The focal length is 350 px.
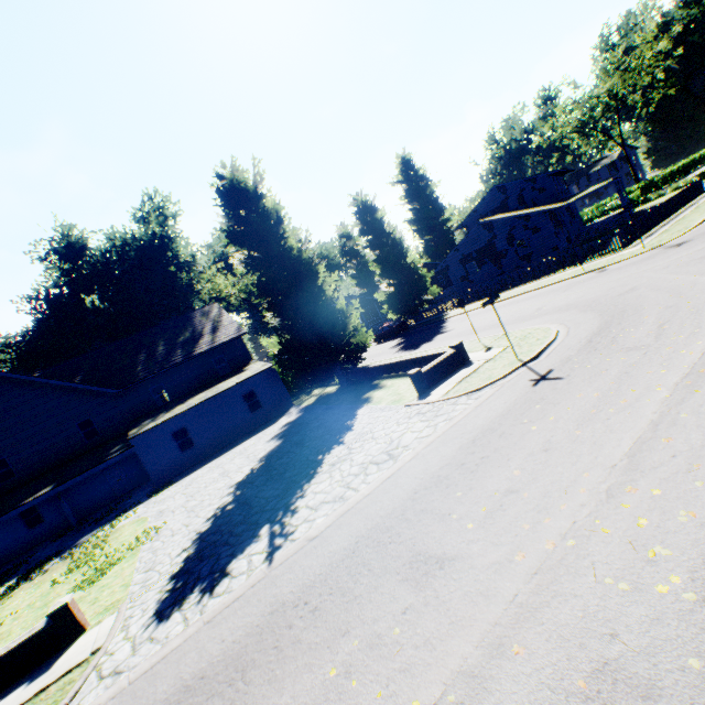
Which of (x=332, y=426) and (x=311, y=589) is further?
(x=332, y=426)

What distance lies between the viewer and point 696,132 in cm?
7575

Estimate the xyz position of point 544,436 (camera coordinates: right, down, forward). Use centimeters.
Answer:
(387, 169, 709)

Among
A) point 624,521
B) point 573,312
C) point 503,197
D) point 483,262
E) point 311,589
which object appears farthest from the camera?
point 503,197

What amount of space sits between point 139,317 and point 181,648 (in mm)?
34913

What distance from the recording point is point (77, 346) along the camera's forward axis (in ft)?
120

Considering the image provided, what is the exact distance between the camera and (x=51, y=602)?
461 inches

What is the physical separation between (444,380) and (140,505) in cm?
1772

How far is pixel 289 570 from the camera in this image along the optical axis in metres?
6.95

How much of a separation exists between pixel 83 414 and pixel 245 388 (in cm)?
1158

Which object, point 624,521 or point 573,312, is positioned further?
point 573,312

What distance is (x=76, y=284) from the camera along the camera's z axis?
38.7 metres

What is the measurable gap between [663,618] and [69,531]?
28.6 m

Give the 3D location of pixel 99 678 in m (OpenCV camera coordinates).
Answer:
(-4.71, 6.07, 6.57)

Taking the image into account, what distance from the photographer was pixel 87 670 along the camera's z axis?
6863mm

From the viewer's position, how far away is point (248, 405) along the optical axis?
25500 mm

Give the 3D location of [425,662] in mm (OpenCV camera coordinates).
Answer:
(836, 3539, 4023)

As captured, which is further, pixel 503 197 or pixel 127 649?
pixel 503 197

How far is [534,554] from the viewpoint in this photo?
4.67m

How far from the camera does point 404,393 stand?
1505 cm

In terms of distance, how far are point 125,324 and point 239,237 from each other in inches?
788

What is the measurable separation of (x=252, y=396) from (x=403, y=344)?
502 inches

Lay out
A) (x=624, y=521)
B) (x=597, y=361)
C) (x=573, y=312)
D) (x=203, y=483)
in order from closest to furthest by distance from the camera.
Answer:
(x=624, y=521), (x=597, y=361), (x=573, y=312), (x=203, y=483)
